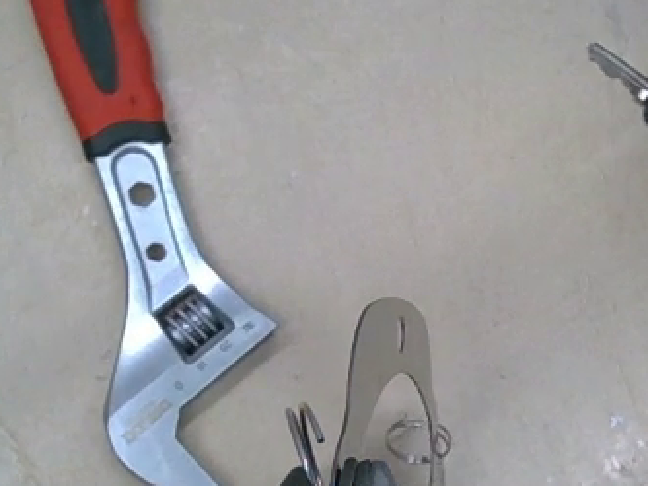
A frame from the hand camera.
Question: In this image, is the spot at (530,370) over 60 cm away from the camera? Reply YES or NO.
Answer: NO

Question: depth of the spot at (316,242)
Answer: 30.9 cm

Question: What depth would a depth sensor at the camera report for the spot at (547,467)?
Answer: 30.3 cm

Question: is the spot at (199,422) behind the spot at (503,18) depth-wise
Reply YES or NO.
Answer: NO

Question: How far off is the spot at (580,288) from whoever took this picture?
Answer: 32.0 cm

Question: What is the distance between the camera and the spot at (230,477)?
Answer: 28.8 cm

